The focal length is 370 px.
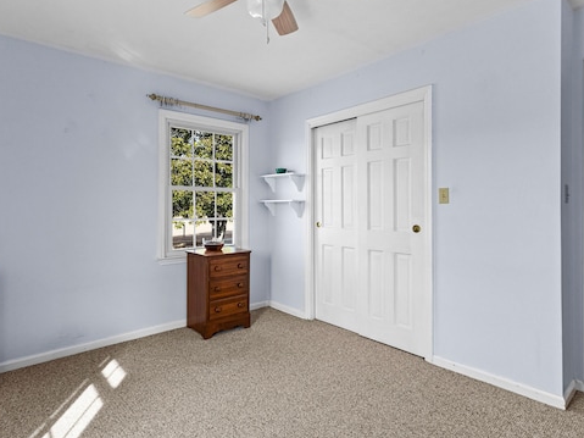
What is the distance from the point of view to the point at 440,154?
3065 millimetres

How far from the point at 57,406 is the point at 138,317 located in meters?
1.25

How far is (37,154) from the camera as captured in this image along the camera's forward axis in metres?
2.86

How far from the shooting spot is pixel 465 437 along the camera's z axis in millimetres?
2205

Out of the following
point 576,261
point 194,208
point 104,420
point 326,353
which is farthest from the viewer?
point 194,208

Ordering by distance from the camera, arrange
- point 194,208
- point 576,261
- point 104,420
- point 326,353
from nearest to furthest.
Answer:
point 104,420 → point 576,261 → point 326,353 → point 194,208

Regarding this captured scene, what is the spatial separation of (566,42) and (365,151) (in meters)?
1.61

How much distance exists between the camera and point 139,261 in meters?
3.52

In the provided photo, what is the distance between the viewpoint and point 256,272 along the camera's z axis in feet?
15.0

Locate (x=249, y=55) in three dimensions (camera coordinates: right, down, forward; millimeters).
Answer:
(-390, -1472, 3287)

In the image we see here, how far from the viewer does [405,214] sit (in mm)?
3369

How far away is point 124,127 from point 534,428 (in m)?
3.73

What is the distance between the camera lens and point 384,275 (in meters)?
3.55

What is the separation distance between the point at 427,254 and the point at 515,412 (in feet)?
3.82

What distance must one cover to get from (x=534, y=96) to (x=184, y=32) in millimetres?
2521

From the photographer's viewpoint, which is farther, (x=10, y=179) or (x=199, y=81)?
(x=199, y=81)

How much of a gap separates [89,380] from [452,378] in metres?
2.66

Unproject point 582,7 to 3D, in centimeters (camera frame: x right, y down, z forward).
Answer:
(195, -143, 266)

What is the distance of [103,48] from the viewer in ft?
9.83

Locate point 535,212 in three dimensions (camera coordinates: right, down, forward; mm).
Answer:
(1592, -46, 2617)

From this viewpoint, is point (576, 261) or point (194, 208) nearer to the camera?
point (576, 261)

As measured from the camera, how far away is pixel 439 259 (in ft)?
10.2

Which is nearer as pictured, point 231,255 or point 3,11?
point 3,11
